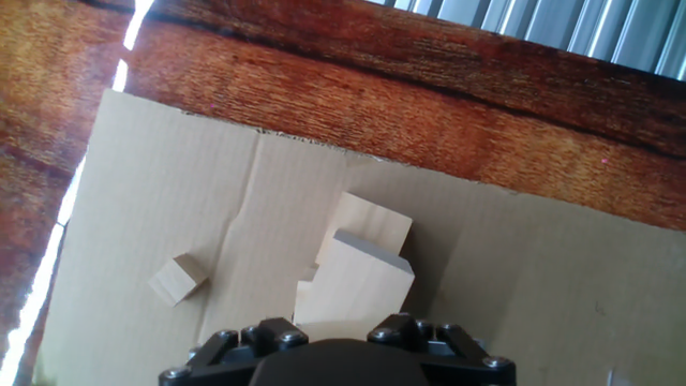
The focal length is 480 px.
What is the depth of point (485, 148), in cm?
43.4
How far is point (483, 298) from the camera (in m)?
0.43
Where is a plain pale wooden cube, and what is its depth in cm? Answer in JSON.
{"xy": [179, 278], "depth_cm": 40.8}
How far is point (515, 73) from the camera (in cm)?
43.3
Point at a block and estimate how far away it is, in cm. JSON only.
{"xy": [362, 280], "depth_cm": 31.4}
